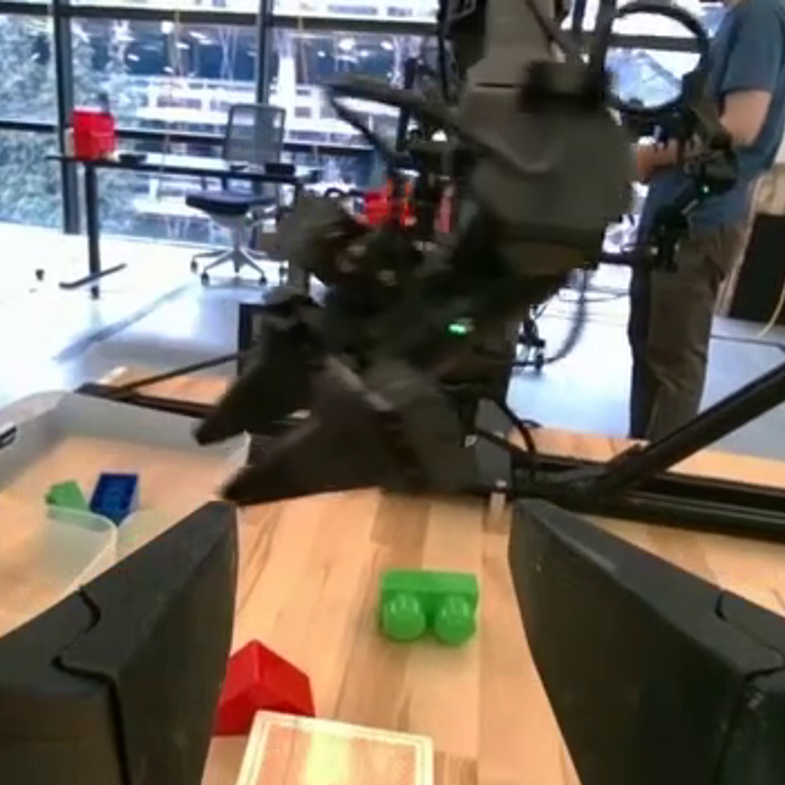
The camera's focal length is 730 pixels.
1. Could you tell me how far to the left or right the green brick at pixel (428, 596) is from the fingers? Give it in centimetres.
Right 5.8 cm
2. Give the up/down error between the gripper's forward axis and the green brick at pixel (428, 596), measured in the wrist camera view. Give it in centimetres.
Down 21.5 cm
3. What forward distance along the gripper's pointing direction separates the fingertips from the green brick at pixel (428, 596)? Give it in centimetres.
29.8 cm
